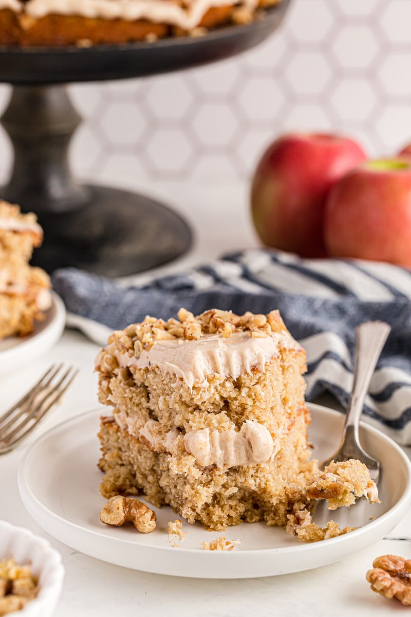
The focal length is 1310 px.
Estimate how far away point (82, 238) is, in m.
0.802
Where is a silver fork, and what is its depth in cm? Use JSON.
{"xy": [359, 391], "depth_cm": 56.6}
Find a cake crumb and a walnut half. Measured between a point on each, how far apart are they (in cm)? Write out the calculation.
Cake crumb: at (343, 484), depth ≈ 48.5 cm
Walnut half: at (128, 513), depth ≈ 48.3 cm
Gap across the image ≈ 8.0 cm
Depth gap = 48.5 − 48.3 = 0.2 cm
Distance = √(gap across the image² + depth gap²) = √(8.0² + 0.2²) = 8.0 cm
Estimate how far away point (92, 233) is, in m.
0.810
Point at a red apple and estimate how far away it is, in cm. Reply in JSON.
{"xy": [299, 189], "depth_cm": 82.4}
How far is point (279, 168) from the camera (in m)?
0.830
